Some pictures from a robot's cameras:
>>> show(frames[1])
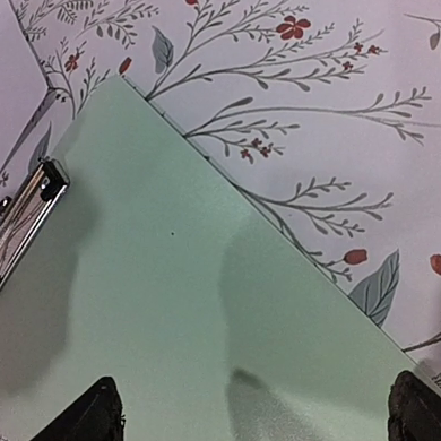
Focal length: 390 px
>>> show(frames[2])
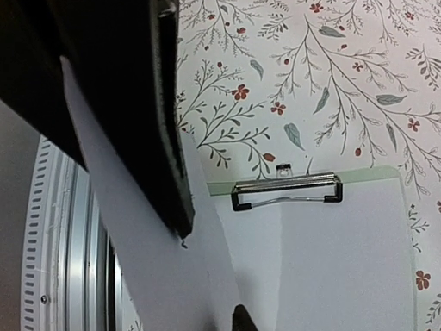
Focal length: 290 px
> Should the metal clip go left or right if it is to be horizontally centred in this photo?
left
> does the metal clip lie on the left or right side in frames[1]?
left
